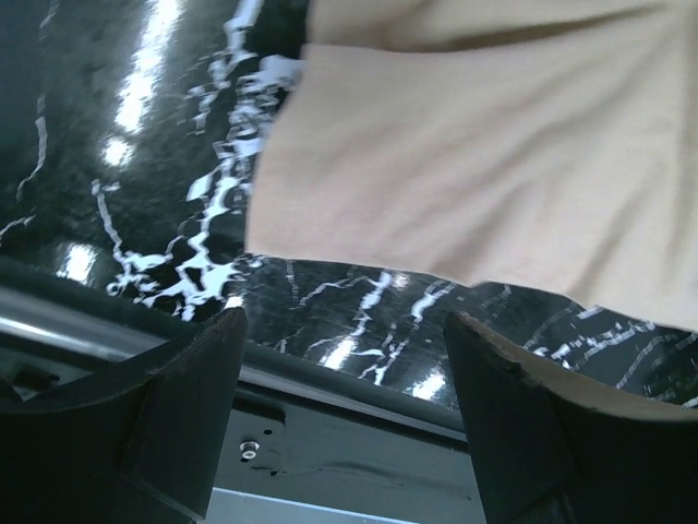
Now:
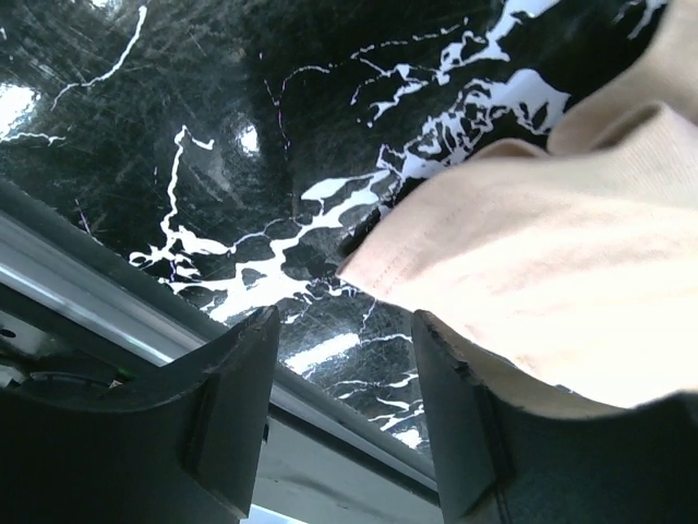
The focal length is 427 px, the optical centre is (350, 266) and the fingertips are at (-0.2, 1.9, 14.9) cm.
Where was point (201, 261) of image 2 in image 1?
[154, 273]
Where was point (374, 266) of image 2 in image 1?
[267, 231]
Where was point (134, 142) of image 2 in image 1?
[72, 204]
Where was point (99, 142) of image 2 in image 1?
[53, 212]
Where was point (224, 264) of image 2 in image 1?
[169, 271]
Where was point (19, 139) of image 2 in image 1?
[8, 229]
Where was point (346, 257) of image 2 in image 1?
[244, 231]
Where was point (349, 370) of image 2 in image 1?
[310, 331]
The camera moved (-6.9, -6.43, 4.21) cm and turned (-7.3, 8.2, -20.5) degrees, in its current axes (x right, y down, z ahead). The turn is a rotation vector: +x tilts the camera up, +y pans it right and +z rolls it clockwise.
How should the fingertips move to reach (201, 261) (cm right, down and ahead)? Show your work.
Same point in image 1: (154, 273)
Lens distortion: small
Without the rotation = (154, 273) rotated by (7.3, -8.2, 20.5) degrees = (93, 130)
Shift in y = 130 - 261 = -131 px
Pixels from centre = 130 - 266 = -136 px
Depth = (focal length * move down - pixels from centre * move ahead) / shift = (427 * (-6.43) - (-136) * 4.21) / (-131) = (-2745.61 - (-572.56)) / (-131) = -2173.05 / (-131) = 16.6 cm
Right of the camera = (x - centre x) * depth / focal length = (201 - 350) * 16.6 / 427 = -5.8 cm
Down from the camera = (y - centre y) * depth / focal length = (261 - 266) * 16.6 / 427 = -0.2 cm
From the fingertips = (right, down, depth) - fingertips = (-5.8, -0.2, 16.6) - (-0.2, 1.9, 14.9) = (-5.6, -2.1, 1.7) cm
Would closing now pinch that exact spot? no
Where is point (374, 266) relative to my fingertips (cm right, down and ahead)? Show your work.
Same point in image 1: (267, 231)
Lens distortion: small
Without the rotation = (267, 231) rotated by (7.3, -8.2, 20.5) degrees = (229, 134)
Shift in x = 229 - 374 = -145 px
Pixels from centre = 229 - 350 = -121 px
Depth = (focal length * move right - pixels from centre * move ahead) / shift = (427 * (-6.9) - (-121) * 4.21) / (-145) = (-2946.3 - (-509.41)) / (-145) = -2436.89 / (-145) = 16.8 cm
Right of the camera = (x - centre x) * depth / focal length = (374 - 350) * 16.8 / 427 = 0.9 cm
Down from the camera = (y - centre y) * depth / focal length = (266 - 266) * 16.8 / 427 = 0.0 cm
From the fingertips = (right, down, depth) - fingertips = (0.9, 0.0, 16.8) - (-0.2, 1.9, 14.9) = (1.1, -1.9, 1.9) cm
Would closing now pinch that exact spot? no
